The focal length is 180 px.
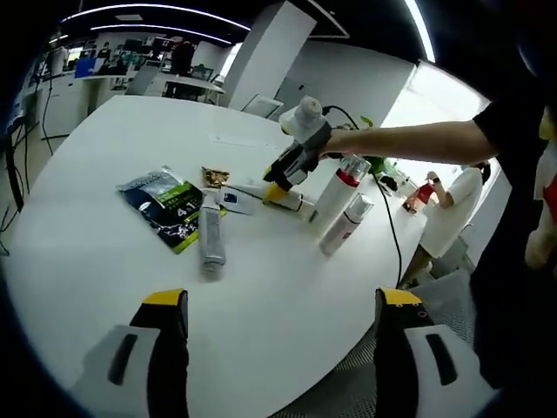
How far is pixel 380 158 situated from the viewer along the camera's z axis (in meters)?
0.95

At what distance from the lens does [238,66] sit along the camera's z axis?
87.53 inches

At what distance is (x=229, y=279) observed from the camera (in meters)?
0.20

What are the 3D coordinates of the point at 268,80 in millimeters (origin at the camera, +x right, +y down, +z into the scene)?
(-235, -2099, 2489)

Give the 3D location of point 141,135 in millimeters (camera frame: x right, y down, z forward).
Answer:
(-369, -191, 348)

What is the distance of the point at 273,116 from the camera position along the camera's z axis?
11.528ft

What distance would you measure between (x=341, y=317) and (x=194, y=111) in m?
0.89

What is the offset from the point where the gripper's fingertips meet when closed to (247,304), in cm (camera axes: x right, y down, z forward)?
(-3.8, 5.9, 6.4)

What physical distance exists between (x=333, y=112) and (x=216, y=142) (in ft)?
9.12

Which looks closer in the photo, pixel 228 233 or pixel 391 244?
pixel 228 233

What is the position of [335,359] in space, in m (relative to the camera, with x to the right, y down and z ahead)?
(0.065, 0.186, 0.165)

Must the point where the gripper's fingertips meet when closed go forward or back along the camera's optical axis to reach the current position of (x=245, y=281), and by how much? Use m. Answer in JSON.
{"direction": "forward", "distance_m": 0.088}

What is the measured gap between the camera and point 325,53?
8.395 feet

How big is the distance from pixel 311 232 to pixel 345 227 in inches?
3.23

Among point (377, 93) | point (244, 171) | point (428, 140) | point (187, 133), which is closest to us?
point (428, 140)

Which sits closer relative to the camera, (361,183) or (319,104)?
(319,104)

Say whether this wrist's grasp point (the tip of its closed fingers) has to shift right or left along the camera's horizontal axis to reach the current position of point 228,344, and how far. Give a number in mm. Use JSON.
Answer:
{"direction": "left", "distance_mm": 51}

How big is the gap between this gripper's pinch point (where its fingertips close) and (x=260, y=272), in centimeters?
11.7

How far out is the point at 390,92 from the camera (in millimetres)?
1977

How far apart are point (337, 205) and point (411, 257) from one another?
420mm

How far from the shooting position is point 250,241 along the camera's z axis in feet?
0.88

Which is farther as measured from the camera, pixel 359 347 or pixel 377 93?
pixel 377 93

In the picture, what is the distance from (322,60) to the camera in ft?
8.65

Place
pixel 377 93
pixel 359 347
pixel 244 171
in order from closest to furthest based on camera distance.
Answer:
pixel 359 347, pixel 244 171, pixel 377 93

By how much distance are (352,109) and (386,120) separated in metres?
0.60

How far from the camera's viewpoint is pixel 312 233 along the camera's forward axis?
0.35 m

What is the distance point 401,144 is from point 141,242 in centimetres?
42.6
